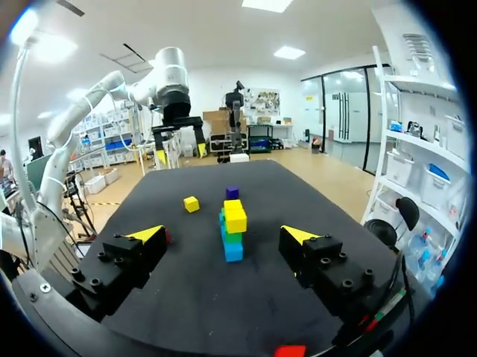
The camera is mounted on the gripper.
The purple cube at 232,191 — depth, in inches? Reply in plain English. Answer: The z-distance from the camera to the purple cube at 232,191 is 18.4 inches.
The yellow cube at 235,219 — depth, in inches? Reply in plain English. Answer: The z-distance from the camera to the yellow cube at 235,219 is 9.4 inches.
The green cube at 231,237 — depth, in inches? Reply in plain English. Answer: The z-distance from the camera to the green cube at 231,237 is 10.1 inches.
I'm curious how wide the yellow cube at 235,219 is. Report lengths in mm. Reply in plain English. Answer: For the yellow cube at 235,219, the width is 32 millimeters.
